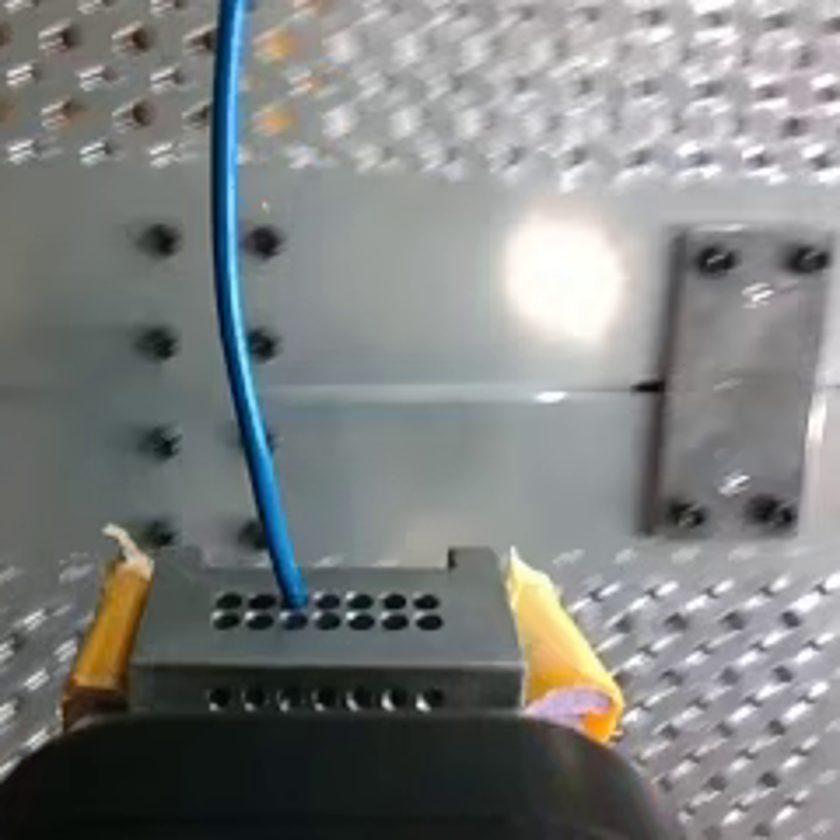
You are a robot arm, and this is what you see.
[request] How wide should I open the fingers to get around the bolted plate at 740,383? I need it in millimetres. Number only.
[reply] 51
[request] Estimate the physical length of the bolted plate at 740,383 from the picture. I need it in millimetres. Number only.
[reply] 98
